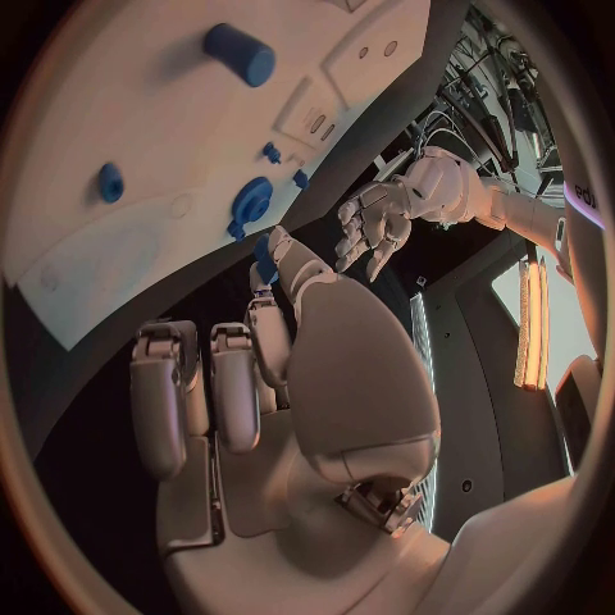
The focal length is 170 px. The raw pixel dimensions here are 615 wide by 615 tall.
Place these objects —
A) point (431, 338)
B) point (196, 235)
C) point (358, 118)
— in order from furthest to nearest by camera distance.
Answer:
point (431, 338) → point (358, 118) → point (196, 235)

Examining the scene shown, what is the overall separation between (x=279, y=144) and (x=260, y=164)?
2.8 centimetres

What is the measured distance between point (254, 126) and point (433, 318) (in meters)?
2.81

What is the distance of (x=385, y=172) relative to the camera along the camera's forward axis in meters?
1.26

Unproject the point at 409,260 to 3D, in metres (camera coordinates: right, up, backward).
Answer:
(1.887, 0.658, -2.683)

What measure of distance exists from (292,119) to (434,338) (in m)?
2.51

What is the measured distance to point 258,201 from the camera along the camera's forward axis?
0.19 meters

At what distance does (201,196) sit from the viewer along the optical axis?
5.28 inches

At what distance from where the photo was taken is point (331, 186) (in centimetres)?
45.9

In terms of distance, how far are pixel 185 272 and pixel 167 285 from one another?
3.1 cm

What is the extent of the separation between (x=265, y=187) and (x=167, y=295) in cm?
19.0

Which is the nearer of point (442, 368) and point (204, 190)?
point (204, 190)

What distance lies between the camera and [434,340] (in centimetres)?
185.3

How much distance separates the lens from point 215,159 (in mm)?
112

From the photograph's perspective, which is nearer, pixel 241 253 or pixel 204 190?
pixel 204 190

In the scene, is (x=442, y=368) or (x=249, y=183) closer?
(x=249, y=183)

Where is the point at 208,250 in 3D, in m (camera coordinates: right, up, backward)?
(-0.135, 0.065, -0.222)

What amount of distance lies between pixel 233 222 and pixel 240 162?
8.2 centimetres

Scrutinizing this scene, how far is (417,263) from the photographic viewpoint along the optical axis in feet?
8.64

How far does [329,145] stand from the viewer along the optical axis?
0.770 ft

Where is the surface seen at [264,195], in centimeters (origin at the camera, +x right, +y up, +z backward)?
(-4.7, 11.2, -19.6)

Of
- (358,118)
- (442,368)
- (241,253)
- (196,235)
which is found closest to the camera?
(196,235)

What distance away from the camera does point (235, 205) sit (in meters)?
0.18
